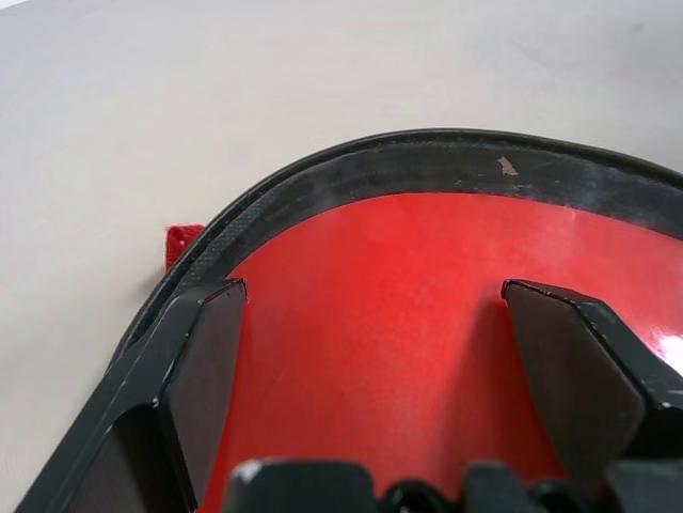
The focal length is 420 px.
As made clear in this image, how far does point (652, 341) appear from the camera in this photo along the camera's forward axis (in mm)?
108

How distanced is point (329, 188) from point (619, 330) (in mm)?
91

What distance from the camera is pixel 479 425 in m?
0.09

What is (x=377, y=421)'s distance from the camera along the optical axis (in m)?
0.10

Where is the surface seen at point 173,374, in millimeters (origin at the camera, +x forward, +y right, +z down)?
(62, -25, 17)

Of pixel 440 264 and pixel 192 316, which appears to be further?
pixel 440 264

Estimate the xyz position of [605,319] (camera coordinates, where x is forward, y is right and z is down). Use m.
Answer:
(0.071, 0.045, 0.010)

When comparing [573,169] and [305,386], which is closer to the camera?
[305,386]

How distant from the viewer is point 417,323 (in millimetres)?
107

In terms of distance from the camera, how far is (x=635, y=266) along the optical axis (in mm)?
119

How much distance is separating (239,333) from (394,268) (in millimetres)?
43

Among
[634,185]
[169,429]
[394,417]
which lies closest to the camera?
[169,429]

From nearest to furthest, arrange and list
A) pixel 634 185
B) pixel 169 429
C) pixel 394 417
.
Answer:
1. pixel 169 429
2. pixel 394 417
3. pixel 634 185

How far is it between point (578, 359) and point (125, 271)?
0.393 feet

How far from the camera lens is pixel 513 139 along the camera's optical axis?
0.15 meters

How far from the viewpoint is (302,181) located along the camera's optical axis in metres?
0.14

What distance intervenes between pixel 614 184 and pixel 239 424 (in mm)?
137

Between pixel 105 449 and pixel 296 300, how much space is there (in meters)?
0.06

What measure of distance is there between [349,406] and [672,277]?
3.96 inches

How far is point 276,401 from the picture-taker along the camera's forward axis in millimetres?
96

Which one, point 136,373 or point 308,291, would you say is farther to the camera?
point 308,291

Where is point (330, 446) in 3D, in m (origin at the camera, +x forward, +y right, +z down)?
(0.091, -0.002, 0.041)

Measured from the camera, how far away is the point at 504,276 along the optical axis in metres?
0.12
